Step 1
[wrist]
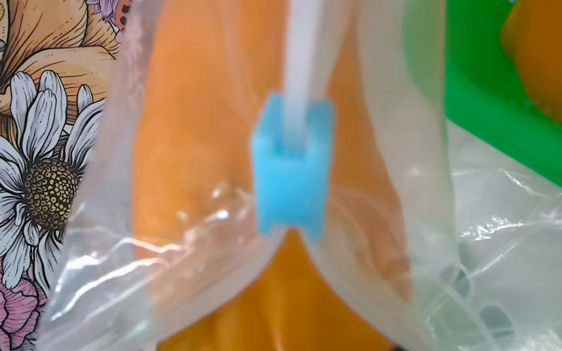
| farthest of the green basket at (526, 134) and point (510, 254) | Point (510, 254) |
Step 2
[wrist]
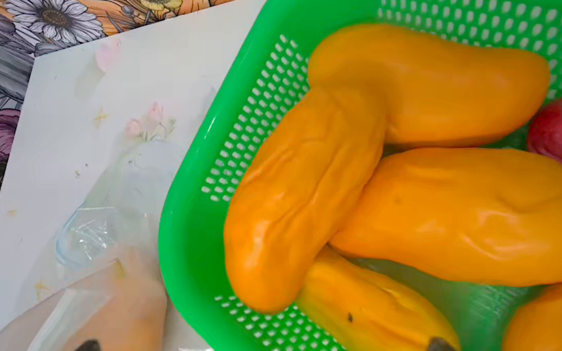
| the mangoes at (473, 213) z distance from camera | 19.8cm |
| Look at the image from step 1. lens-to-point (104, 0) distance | 49.5cm |
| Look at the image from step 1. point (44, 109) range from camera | 46.7cm |
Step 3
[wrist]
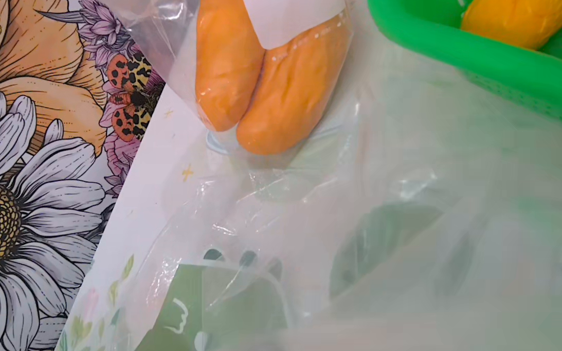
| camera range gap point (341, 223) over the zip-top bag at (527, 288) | 8.1cm |
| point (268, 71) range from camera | 29.7cm |
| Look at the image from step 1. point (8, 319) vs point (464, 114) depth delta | 32.4cm |
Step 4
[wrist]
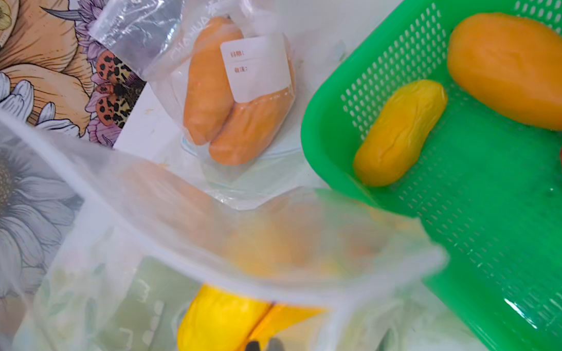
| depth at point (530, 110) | 31.3cm |
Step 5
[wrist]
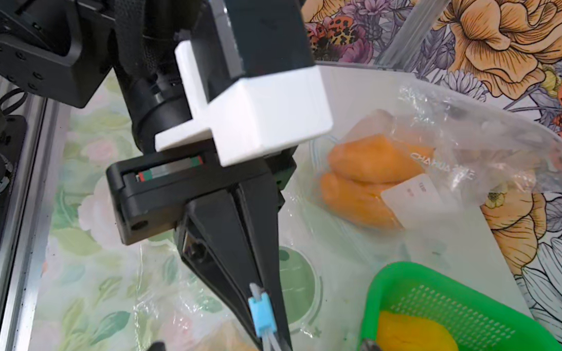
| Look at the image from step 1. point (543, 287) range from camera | 21.7cm |
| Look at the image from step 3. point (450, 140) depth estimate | 25.1cm |
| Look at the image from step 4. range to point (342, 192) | 30.1cm |
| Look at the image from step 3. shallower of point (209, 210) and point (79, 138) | Point (209, 210) |
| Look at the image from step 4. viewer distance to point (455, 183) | 35.2cm |
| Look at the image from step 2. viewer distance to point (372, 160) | 22.4cm |
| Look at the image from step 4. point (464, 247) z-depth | 33.0cm |
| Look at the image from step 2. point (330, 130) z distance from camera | 20.7cm |
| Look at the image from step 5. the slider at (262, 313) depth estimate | 15.6cm |
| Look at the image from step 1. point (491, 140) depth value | 15.4cm |
